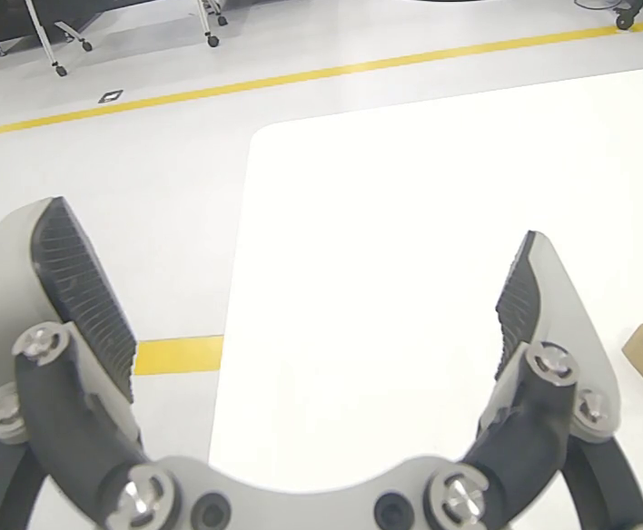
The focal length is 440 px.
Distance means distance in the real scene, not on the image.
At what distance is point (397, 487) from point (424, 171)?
380 millimetres

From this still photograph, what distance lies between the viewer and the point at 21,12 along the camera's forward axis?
272.9 centimetres

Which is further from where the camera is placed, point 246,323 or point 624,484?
point 246,323

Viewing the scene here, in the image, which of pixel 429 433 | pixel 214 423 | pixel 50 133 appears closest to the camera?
pixel 429 433

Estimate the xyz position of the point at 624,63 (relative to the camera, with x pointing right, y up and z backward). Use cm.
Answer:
(119.7, 78.5, -160.8)

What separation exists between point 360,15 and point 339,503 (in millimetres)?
2705

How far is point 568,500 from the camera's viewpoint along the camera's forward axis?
0.244 metres

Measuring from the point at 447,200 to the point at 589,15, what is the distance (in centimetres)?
221.5

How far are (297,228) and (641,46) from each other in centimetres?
203.6

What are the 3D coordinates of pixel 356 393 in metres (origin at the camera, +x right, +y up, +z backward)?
(0.023, -0.085, -0.299)

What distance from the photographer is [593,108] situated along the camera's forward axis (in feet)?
1.422

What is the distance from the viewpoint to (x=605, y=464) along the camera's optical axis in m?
0.081

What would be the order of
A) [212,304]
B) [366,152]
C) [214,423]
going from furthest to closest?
[212,304], [366,152], [214,423]

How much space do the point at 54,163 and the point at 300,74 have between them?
1.203m

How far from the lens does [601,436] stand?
0.270 feet

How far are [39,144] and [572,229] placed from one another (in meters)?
2.347

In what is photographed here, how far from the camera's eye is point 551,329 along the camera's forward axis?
3.65 inches

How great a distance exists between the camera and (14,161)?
6.324 feet

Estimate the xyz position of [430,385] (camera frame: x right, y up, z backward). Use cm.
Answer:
(7.1, -7.8, -29.4)

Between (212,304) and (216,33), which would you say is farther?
(216,33)

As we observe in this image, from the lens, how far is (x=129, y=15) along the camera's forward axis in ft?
10.129

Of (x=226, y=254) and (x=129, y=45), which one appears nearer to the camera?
(x=226, y=254)

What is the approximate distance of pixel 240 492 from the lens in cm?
6.6
